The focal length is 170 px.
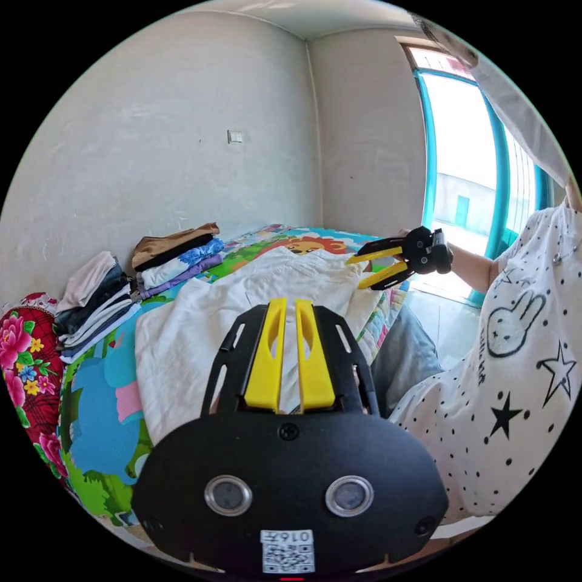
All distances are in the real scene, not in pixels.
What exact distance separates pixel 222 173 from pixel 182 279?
0.863 metres

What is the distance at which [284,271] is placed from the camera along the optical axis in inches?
20.63

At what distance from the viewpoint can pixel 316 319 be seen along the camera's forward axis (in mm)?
101

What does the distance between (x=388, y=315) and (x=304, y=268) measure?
0.313 metres

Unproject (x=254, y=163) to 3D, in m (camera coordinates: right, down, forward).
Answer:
(-0.314, -1.090, 1.135)

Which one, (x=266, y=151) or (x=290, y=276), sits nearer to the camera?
(x=290, y=276)

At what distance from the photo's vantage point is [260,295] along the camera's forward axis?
0.455 meters

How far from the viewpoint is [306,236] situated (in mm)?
1018

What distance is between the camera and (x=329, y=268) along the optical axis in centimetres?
51.4

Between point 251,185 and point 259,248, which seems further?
point 251,185

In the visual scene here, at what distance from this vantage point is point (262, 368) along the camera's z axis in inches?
2.87

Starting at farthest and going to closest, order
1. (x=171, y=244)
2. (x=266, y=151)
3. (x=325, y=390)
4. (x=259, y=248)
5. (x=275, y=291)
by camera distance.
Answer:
1. (x=266, y=151)
2. (x=259, y=248)
3. (x=171, y=244)
4. (x=275, y=291)
5. (x=325, y=390)

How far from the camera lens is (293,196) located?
1595 millimetres

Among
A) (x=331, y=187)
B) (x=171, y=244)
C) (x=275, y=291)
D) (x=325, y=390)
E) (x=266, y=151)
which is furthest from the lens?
(x=331, y=187)

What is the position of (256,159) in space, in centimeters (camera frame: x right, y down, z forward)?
(-30.2, -114.0, 112.7)

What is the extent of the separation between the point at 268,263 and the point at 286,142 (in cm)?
148.6

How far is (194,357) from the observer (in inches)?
12.21

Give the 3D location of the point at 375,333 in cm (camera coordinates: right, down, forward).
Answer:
(22.0, 9.7, 42.0)

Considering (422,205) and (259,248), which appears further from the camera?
(422,205)

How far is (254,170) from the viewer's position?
1.166 metres

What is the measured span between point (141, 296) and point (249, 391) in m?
0.824

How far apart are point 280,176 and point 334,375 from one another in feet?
5.796

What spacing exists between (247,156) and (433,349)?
167.1cm
